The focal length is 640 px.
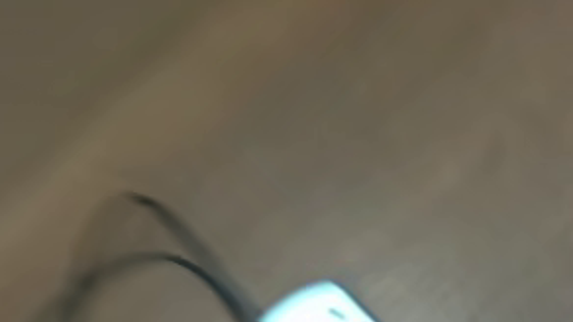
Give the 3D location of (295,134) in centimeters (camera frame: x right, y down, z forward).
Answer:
(0.7, -1.9, 47.7)

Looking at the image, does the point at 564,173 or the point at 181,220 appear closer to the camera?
the point at 564,173

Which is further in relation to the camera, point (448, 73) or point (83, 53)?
point (83, 53)

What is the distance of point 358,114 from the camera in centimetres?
46.5

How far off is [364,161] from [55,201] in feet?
0.84

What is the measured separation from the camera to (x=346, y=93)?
18.76 inches

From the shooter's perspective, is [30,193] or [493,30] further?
[30,193]

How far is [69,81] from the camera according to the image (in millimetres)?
509

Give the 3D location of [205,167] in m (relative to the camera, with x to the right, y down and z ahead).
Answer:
(-0.062, 0.006, 0.490)

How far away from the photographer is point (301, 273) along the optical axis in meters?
0.43

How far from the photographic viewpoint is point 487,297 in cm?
38.0

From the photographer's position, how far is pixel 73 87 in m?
0.51

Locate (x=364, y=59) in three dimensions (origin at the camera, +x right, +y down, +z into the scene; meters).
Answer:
(0.058, -0.074, 0.485)

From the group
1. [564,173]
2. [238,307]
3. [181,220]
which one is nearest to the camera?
[564,173]

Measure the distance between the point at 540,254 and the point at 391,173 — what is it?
111 millimetres

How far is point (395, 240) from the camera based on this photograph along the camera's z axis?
416 mm

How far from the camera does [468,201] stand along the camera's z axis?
41.1cm

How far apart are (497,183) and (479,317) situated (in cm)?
8.8

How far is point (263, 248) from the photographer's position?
1.459 ft

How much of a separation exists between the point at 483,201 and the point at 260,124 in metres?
0.18

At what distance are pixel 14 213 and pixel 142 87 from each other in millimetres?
150

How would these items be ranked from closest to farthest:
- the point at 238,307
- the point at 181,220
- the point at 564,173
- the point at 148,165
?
the point at 564,173, the point at 238,307, the point at 181,220, the point at 148,165

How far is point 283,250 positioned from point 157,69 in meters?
0.20
